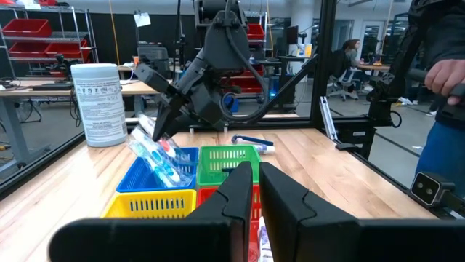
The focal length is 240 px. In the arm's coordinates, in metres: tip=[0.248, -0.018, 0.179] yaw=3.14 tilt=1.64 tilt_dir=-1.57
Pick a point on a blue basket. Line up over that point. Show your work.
Blue basket: at (139, 181)
Spot straight below the gripper: below the picture
Error right in the picture: about -0.167 m
Error up in the picture: about 0.257 m
Picture right, in the arm's axes = (cos(yaw), sin(yaw)) = (cos(3.14), sin(3.14)) = (-1.000, 0.002)
Picture up, in the arm's axes = (-sin(yaw), cos(yaw)) = (-0.002, -1.000)
Move = error right * picture right + error up * picture up = -0.167 * (-1.000, 0.002) + 0.257 * (-0.002, -1.000) = (0.166, -0.257) m
Target = tip + move = (0.248, -0.018) + (0.166, -0.257) = (0.414, -0.275) m
Distance to move = sqrt(0.166^2 + (-0.257)^2) = 0.306 m
Lined up before the move (within 0.02 m)? 0.306 >= 0.02, so no
